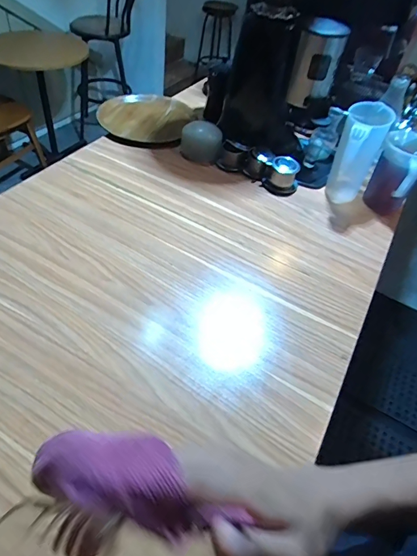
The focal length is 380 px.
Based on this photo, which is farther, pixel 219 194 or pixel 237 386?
pixel 219 194

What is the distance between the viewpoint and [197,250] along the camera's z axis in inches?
31.89

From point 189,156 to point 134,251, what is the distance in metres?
0.39

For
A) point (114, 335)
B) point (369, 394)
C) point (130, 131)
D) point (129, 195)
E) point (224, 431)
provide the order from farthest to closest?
point (369, 394) > point (130, 131) > point (129, 195) > point (114, 335) > point (224, 431)

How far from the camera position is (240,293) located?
0.74 m

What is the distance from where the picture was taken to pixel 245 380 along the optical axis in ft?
2.04

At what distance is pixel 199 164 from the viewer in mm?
1036

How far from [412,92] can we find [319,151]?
550mm

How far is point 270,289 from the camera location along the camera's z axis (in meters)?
0.76

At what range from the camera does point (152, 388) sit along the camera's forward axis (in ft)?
1.95

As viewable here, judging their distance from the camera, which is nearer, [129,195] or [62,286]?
[62,286]

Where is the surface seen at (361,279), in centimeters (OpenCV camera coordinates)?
(32.4, 0.3, 81.9)

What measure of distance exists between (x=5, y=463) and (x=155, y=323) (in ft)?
0.96

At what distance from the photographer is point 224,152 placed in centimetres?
101.7

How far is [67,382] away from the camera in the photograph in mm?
584

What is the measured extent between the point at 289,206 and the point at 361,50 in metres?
0.49

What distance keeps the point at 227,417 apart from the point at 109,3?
104.21 inches

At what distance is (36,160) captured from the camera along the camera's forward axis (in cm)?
246.6

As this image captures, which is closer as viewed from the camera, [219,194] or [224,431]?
[224,431]

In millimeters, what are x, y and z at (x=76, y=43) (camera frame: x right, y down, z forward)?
(-765, -1358, 2172)

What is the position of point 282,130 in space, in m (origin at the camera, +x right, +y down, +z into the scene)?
(0.202, -0.403, 1.036)

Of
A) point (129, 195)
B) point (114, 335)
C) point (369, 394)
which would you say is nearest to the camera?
point (114, 335)

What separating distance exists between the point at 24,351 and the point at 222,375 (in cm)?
31.8
